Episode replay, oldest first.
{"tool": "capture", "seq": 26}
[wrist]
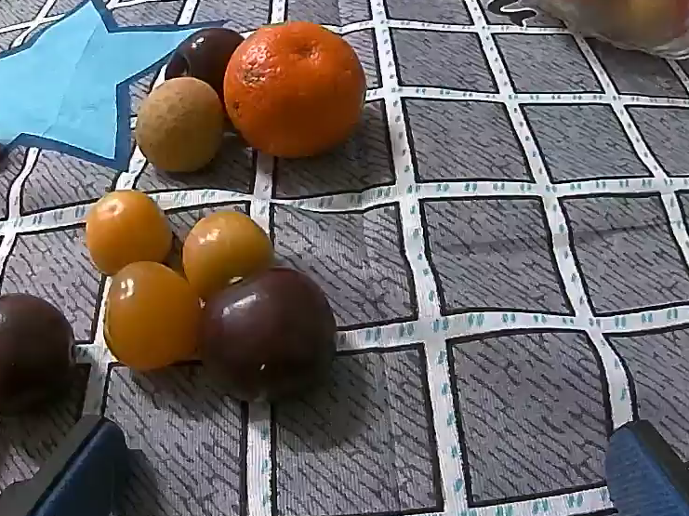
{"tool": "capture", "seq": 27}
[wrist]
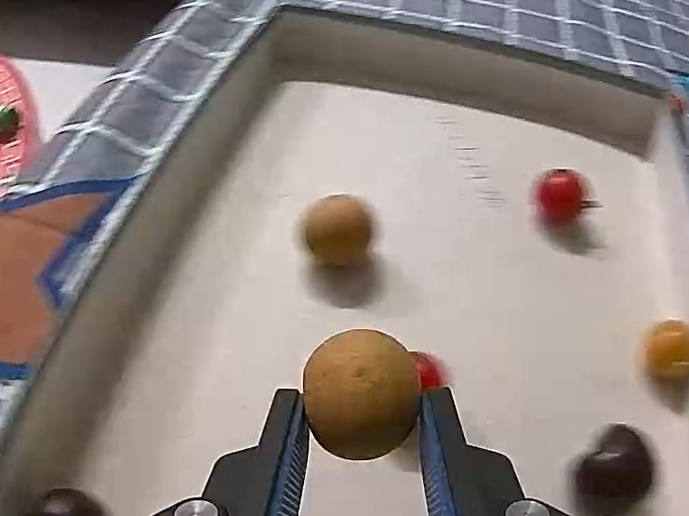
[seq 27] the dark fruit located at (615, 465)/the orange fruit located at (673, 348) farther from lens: the orange fruit
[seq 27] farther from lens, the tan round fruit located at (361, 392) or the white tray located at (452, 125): the white tray
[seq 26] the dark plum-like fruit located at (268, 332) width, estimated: 3 cm
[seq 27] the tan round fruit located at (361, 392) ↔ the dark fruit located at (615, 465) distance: 9 cm
